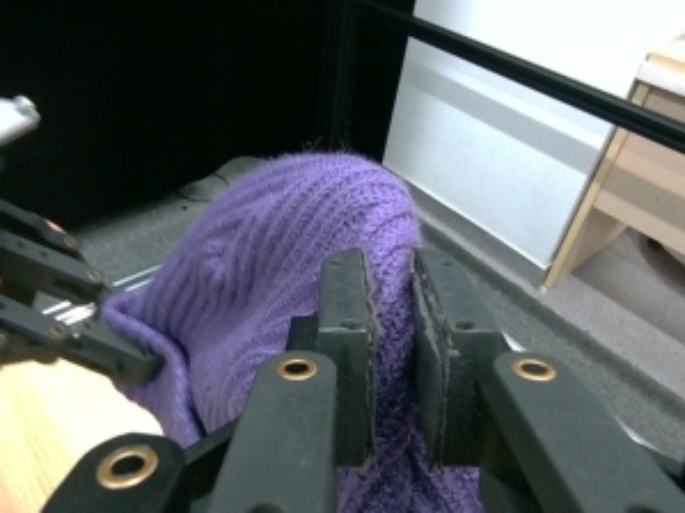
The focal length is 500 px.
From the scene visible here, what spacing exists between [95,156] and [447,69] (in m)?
1.08

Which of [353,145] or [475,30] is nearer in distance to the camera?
[475,30]

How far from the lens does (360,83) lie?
1.50 metres

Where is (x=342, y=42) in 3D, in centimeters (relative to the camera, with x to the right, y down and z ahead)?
(0.1, -59.8, 138.8)

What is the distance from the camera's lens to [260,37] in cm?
152.4

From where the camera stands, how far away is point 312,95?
1.80 metres

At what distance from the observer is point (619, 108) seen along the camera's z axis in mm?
908

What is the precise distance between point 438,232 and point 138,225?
3.340 feet

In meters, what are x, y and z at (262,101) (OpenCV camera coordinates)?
(-0.271, -0.524, 1.688)

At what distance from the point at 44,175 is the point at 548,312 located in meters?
1.49

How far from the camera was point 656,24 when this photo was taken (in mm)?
1062

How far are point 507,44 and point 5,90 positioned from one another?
1.26 m

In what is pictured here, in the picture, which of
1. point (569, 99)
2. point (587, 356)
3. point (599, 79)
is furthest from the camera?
point (587, 356)

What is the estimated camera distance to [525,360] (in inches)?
2.78

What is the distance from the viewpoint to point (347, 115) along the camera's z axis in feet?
5.07

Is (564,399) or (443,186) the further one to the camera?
(443,186)

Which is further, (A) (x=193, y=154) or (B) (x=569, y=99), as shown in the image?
(A) (x=193, y=154)

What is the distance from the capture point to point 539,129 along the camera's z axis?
1374mm

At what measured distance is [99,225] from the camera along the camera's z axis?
1.61 m

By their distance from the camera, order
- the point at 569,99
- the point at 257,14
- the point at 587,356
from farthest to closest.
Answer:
the point at 257,14 > the point at 587,356 > the point at 569,99

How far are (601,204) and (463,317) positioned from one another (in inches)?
56.73

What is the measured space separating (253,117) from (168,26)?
0.43 metres

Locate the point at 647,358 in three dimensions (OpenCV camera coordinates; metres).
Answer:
(0.843, 0.282, 1.362)
